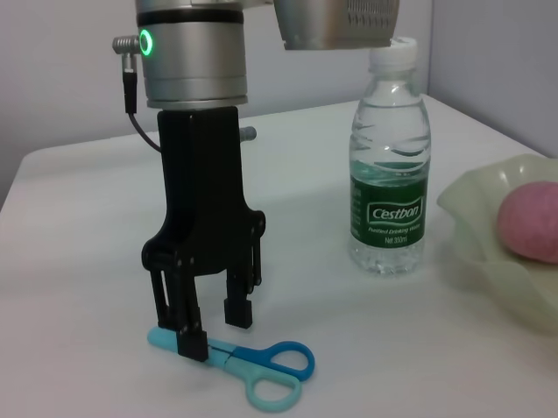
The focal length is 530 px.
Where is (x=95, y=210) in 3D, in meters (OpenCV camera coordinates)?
(-0.192, 0.002, 0.562)

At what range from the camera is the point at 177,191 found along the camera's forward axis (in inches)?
11.56

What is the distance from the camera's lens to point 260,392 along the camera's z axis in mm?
328

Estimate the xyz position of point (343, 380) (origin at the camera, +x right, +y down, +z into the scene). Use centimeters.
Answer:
(4.0, 10.7, 33.2)

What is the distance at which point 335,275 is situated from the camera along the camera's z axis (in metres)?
0.43

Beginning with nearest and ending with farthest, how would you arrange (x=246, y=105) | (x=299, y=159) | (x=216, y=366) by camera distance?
(x=216, y=366) < (x=299, y=159) < (x=246, y=105)

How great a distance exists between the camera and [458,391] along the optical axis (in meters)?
0.32

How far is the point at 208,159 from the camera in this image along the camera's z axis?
0.29m

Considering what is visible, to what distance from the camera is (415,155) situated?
1.241ft

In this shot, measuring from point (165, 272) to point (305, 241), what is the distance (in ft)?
0.67

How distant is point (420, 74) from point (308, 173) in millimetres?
372

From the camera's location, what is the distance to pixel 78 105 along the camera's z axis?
29.53 inches

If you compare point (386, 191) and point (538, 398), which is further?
point (386, 191)

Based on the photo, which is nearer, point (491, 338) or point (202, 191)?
point (202, 191)

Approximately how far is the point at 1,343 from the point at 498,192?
1.338ft

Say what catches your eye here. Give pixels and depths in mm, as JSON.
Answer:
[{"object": "scissors", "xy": [252, 367], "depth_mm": 341}]

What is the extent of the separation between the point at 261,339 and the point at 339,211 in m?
0.19

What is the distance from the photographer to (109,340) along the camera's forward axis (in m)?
0.38
